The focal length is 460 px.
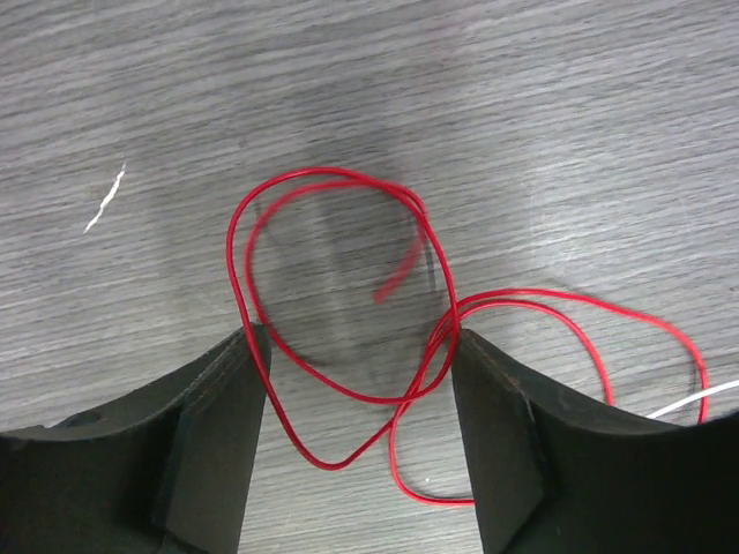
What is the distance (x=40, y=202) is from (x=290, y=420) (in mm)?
108

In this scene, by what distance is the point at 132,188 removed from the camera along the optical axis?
14.0cm

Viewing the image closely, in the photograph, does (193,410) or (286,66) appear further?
(286,66)

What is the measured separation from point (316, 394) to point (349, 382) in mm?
12

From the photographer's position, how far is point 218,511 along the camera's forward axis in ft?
0.319

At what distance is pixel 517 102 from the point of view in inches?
5.22

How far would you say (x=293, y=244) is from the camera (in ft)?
0.473

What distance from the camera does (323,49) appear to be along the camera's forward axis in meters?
0.129

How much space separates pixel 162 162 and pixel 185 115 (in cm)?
1.6

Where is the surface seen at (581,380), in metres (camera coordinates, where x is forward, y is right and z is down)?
(0.157, 0.073, 0.035)

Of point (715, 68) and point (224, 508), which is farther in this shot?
point (715, 68)

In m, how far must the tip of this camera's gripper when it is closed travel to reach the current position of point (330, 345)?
0.012

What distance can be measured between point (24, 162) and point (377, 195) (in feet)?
0.357

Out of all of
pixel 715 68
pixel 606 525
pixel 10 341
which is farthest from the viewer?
pixel 10 341

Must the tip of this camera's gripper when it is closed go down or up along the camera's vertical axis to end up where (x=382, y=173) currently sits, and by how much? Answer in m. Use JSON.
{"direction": "up", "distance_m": 0.050}

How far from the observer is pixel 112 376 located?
157mm

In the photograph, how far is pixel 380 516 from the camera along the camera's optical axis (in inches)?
6.79

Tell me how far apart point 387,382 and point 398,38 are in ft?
0.355

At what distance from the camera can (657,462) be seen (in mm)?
48

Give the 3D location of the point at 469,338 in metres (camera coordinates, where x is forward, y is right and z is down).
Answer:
(0.127, 0.028, 0.017)

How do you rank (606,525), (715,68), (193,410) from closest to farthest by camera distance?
1. (606,525)
2. (193,410)
3. (715,68)

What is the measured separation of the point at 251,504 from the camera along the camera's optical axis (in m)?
0.171

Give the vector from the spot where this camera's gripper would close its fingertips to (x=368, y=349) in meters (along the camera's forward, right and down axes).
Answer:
(0.005, 0.003, 0.005)

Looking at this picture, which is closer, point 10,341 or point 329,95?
point 329,95

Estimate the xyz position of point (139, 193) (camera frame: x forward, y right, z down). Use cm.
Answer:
(14.0, -7.2, -2.7)

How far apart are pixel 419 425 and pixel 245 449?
0.067 meters

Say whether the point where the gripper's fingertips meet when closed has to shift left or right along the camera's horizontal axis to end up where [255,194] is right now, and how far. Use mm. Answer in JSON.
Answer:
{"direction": "left", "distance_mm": 32}
